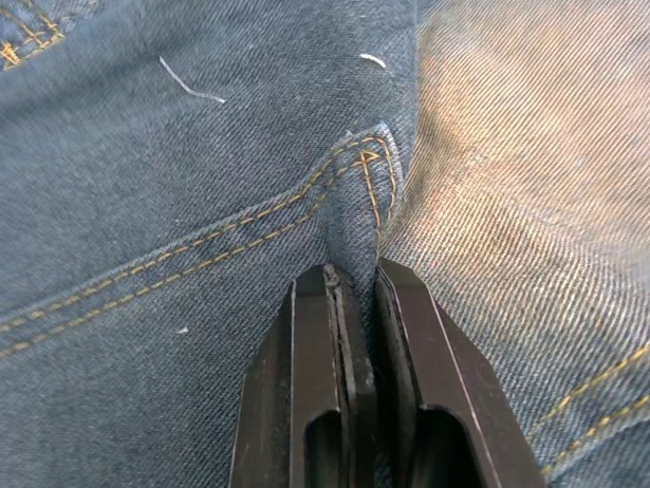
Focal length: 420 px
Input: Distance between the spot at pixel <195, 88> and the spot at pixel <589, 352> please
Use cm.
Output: 11.6
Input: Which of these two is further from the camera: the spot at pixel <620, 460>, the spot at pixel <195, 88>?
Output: spot at pixel <195, 88>
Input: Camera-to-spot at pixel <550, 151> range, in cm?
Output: 11.2
